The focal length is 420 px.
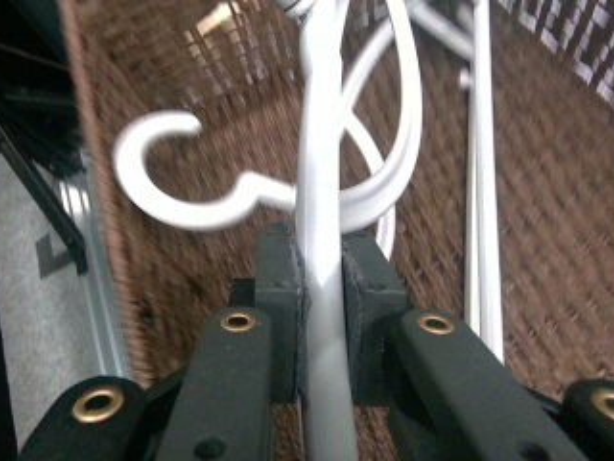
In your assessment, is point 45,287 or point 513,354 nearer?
point 513,354

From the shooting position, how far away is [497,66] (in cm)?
28.4

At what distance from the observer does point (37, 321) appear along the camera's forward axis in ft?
3.339

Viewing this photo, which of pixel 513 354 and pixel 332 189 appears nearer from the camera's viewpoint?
pixel 332 189

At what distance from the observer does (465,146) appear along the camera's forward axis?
0.880 feet

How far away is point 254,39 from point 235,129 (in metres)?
0.063

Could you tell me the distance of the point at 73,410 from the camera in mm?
54

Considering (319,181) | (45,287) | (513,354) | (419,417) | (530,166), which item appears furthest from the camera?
(45,287)

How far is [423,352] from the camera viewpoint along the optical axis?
0.067 metres

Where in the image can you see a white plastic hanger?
[319,173]

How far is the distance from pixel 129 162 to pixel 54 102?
1.122m

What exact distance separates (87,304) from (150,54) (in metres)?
0.945

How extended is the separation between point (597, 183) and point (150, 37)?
0.900 ft

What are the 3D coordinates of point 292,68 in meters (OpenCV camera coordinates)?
(-0.011, -0.122, 0.314)

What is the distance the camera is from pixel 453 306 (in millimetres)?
236

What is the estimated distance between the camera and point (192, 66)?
0.282 m

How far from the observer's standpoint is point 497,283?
23.1cm

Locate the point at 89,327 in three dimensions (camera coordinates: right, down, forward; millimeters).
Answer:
(-545, 243, 998)
